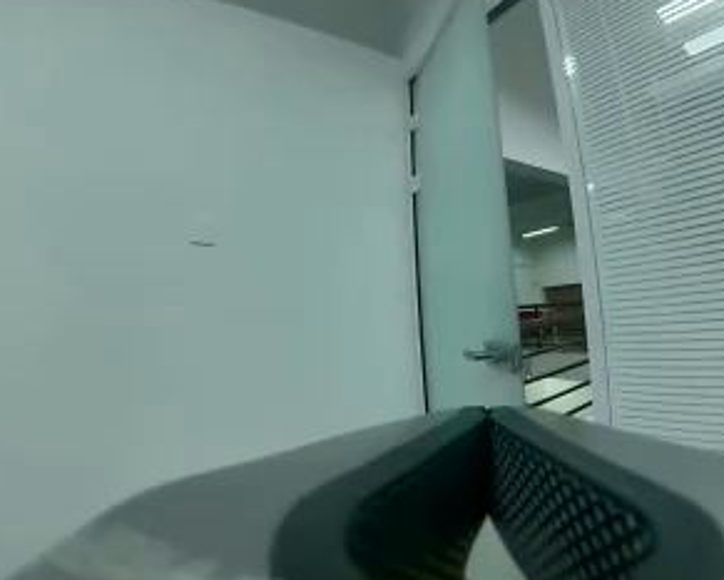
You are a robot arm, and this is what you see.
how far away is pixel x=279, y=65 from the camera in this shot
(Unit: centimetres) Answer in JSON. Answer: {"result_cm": 152.6}
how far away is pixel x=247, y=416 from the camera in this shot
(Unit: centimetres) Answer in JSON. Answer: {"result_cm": 145.6}
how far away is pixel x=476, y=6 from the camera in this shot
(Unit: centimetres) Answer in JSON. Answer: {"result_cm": 92.8}
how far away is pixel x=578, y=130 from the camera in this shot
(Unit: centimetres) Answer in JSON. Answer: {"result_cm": 90.6}
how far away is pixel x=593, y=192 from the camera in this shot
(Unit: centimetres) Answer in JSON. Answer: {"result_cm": 89.1}
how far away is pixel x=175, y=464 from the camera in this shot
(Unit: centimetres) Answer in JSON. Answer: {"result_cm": 133.6}
